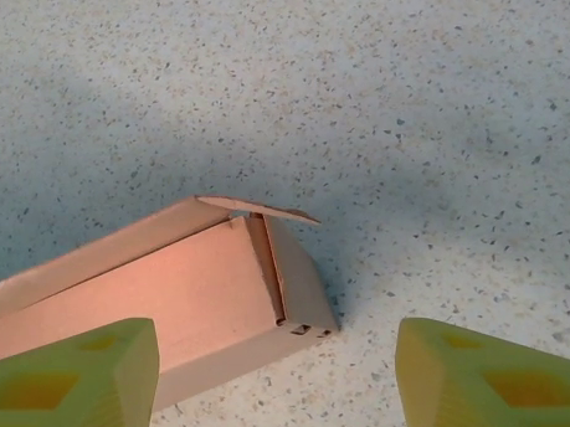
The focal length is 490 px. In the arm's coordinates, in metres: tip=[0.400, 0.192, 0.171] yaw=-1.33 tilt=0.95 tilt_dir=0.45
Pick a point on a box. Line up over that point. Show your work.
Box: at (230, 287)
Spot straight below the gripper: (369, 375)
Offset right in the picture ≈ -0.032 m
Offset up in the picture ≈ 0.024 m
Picture right, in the arm's axes = (cos(yaw), sin(yaw)) = (cos(-1.33), sin(-1.33)) = (0.238, -0.971)
Picture up, in the arm's axes = (-sin(yaw), cos(yaw)) = (0.971, 0.238)
Move = offset right × picture right + offset up × picture up = -0.032 × (0.238, -0.971) + 0.024 × (0.971, 0.238) = (0.016, 0.037) m
Target = tip + move = (0.400, 0.192) + (0.016, 0.037) = (0.416, 0.229) m
Distance to move = √(0.016² + 0.037²) = 0.040 m
Lined up already (within 0.02 m)? 0.040 ≥ 0.02, so no
